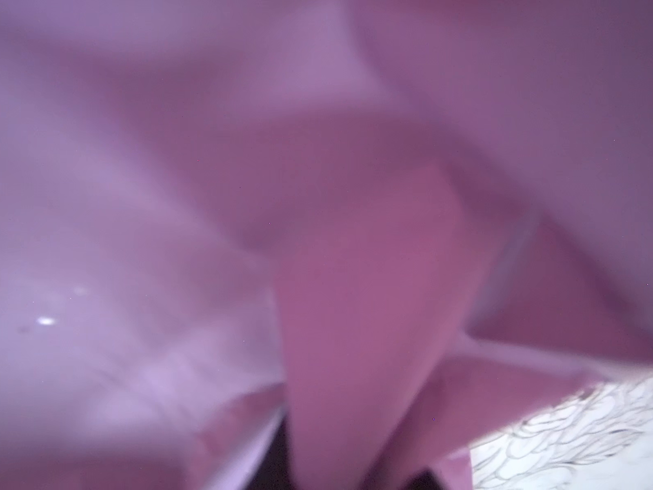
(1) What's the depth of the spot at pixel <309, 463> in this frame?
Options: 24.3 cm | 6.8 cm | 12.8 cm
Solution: 6.8 cm
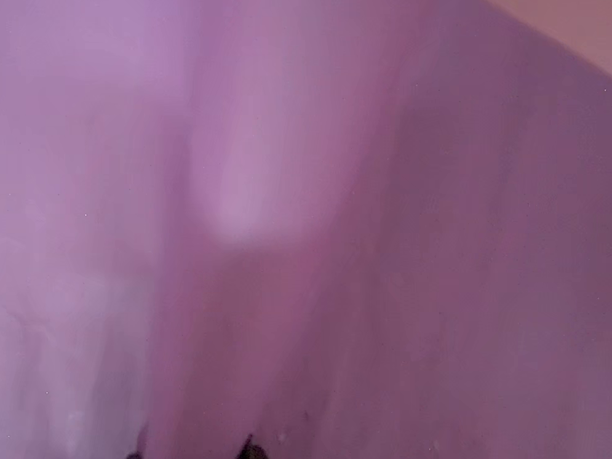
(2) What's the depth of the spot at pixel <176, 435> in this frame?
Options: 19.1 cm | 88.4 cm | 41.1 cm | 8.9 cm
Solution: 8.9 cm
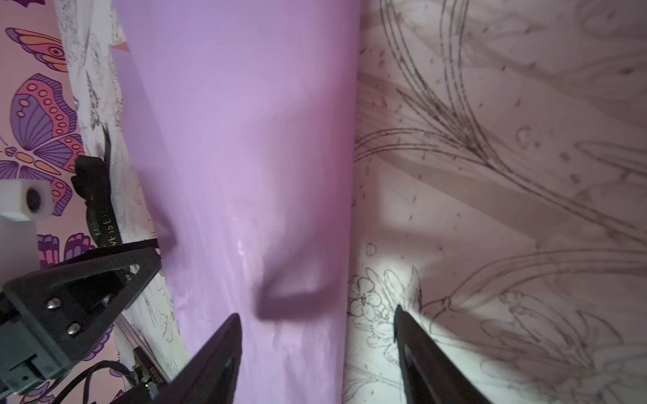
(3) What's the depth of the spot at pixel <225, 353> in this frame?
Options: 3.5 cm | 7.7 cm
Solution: 7.7 cm
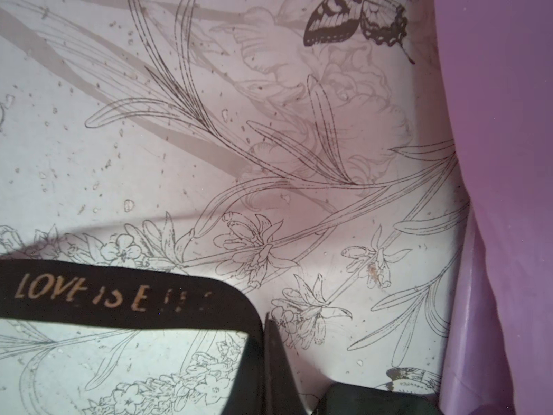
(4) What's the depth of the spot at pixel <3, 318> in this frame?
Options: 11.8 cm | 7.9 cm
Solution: 11.8 cm
